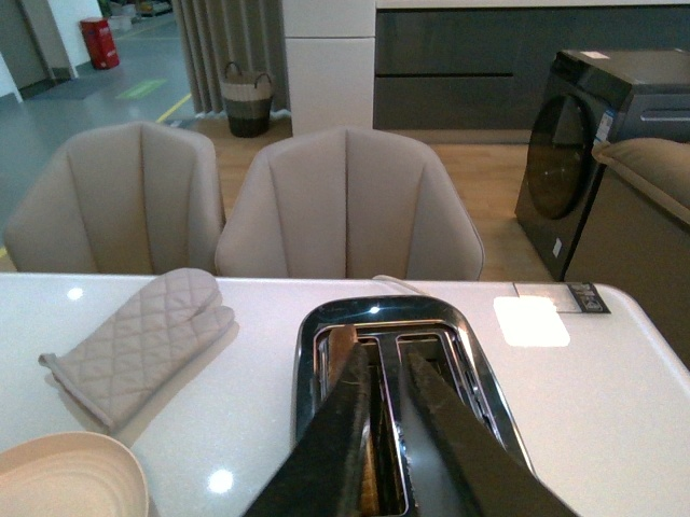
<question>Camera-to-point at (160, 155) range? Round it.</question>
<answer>Maybe 89 cm.</answer>
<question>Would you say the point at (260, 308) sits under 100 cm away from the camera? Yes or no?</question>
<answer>yes</answer>
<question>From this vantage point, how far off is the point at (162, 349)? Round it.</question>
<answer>Looks like 57 cm.</answer>
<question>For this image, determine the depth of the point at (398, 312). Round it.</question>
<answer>That's 38 cm.</answer>
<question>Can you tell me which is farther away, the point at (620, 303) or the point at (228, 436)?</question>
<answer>The point at (620, 303).</answer>
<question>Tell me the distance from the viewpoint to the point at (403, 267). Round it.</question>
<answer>The point at (403, 267) sits about 90 cm away.</answer>
